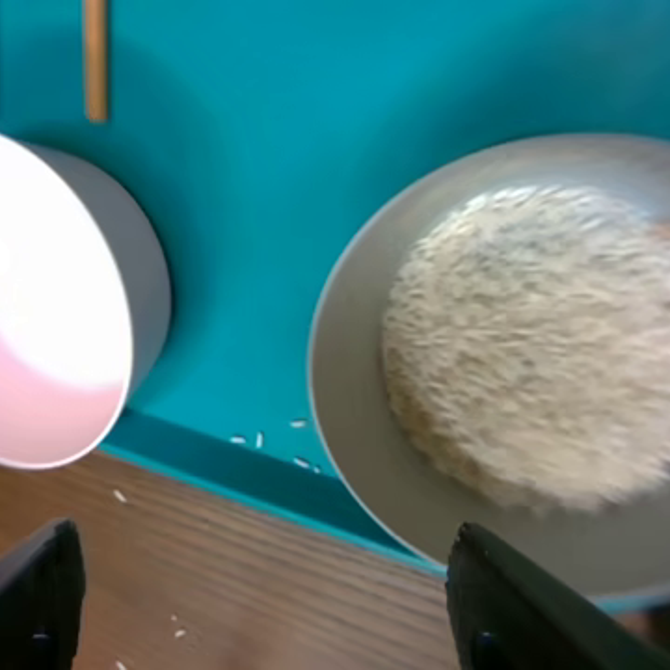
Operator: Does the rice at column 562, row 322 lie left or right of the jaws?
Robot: right
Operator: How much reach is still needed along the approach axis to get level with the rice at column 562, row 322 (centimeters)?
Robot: 8.6
